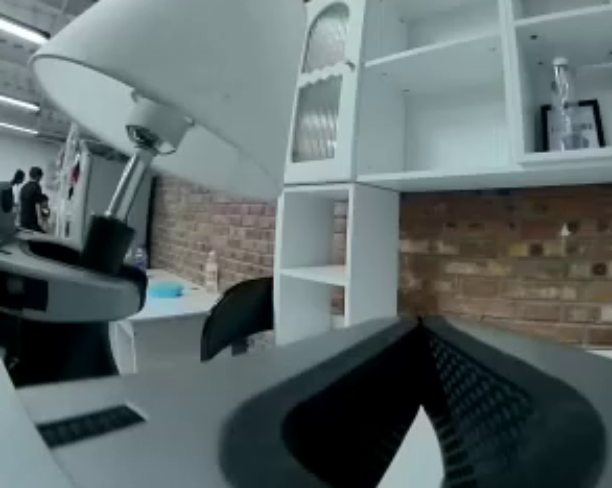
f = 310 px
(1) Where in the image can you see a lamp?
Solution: (186, 55)
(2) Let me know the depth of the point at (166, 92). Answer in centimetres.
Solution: About 16.9cm from the camera.
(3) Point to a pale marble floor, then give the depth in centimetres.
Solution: This image doesn't seem to have a pale marble floor in it.
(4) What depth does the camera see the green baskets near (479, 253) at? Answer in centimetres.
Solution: The camera can't see the green baskets from here.
